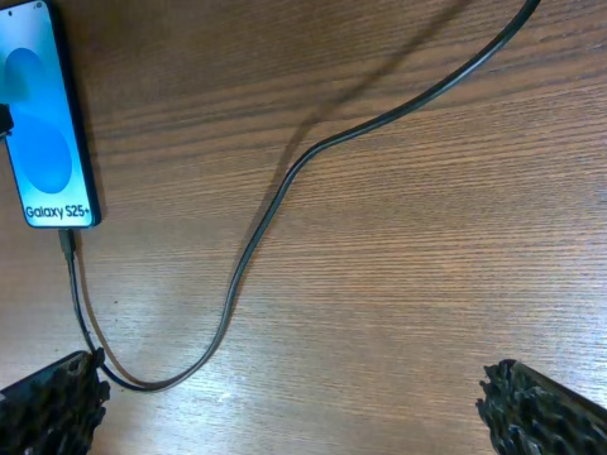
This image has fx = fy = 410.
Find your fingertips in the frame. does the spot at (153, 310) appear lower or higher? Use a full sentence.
The spot at (153, 310) is higher in the frame.

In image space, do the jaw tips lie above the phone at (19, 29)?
No.

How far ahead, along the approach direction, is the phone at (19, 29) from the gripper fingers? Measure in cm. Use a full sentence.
The fingertips would come level with the phone at (19, 29) after a forward move of 24.6 cm.

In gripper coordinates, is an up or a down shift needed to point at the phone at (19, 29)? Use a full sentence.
In the gripper's own frame, pointing straight at the phone at (19, 29) requires the gripper to move up.

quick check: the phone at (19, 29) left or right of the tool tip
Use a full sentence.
Relative to my fingers, the phone at (19, 29) is on my left.

